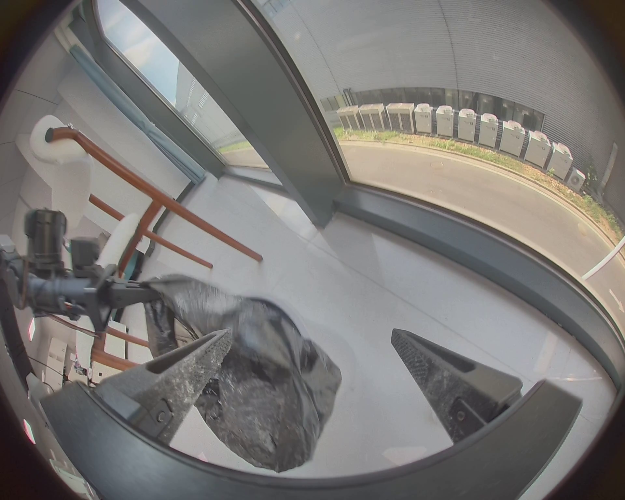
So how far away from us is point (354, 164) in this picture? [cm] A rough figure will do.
44 centimeters.
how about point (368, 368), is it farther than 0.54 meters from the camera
No
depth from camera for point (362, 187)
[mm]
Looks like 471 millimeters.
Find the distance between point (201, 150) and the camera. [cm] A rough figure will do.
Maybe 124 centimeters.
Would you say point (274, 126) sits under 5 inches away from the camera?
No
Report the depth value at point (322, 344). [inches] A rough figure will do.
15 inches.
